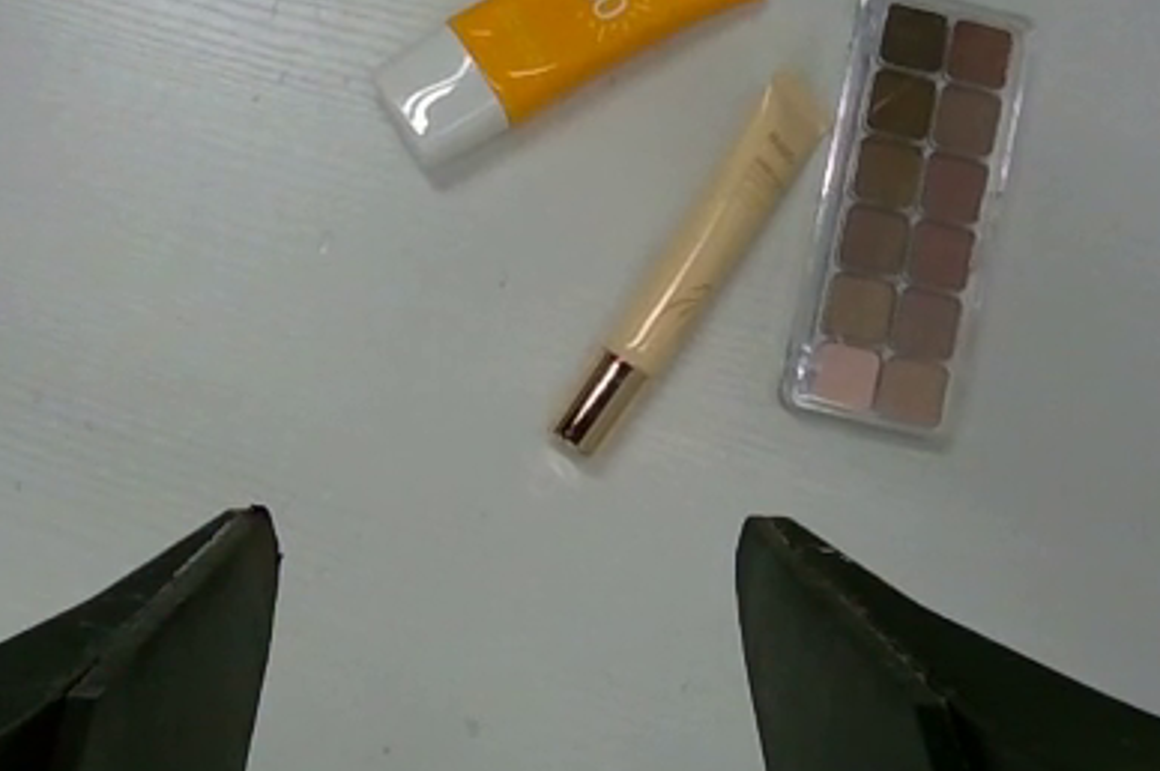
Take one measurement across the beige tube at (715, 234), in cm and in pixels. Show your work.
Real size ≈ 12.5 cm
Edges: (575, 452), (808, 90)
Size in pixels = √((808 - 575)² + (452 - 90)²) = 431 px
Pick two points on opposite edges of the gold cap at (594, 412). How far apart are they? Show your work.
Real size ≈ 2.9 cm
Edges: (571, 448), (627, 364)
Size in pixels = √((627 - 571)² + (448 - 364)²) = 101 px
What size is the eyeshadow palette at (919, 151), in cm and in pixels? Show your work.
Real size ≈ 12.8 cm
Edges: (863, 421), (951, 2)
Size in pixels = √((951 - 863)² + (421 - 2)²) = 428 px
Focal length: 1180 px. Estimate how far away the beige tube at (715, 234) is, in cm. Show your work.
Distance from the camera = focal length × real size / size in pixels = 1180 × 12.5 / 431 = 34.2 cm
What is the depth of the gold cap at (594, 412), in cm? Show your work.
Distance from the camera = focal length × real size / size in pixels = 1180 × 2.9 / 101 = 33.9 cm
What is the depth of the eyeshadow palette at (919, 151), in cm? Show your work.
Distance from the camera = focal length × real size / size in pixels = 1180 × 12.8 / 428 = 35.3 cm
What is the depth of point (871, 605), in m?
0.11
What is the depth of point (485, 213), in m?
0.34
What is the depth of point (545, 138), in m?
0.35
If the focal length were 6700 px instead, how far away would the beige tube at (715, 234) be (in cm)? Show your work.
Distance from the camera = focal length × real size / size in pixels = 6700 × 12.5 / 431 = 194.3 cm
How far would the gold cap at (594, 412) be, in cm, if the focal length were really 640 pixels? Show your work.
Distance from the camera = focal length × real size / size in pixels = 640 × 2.9 / 101 = 18.4 cm
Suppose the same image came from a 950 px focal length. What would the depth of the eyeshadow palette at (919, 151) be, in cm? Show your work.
Distance from the camera = focal length × real size / size in pixels = 950 × 12.8 / 428 = 28.4 cm
